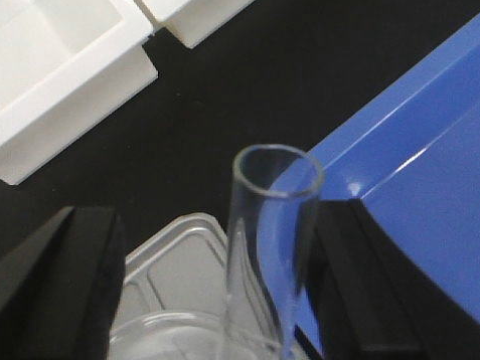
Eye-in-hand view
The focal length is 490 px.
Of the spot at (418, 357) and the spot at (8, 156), the spot at (8, 156) is lower.
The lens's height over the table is 240 millimeters.
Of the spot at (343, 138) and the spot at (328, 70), the spot at (343, 138) is higher.
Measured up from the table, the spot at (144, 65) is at 20 millimeters.
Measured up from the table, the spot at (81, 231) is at 159 millimeters.
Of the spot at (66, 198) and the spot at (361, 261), the spot at (66, 198) is lower.
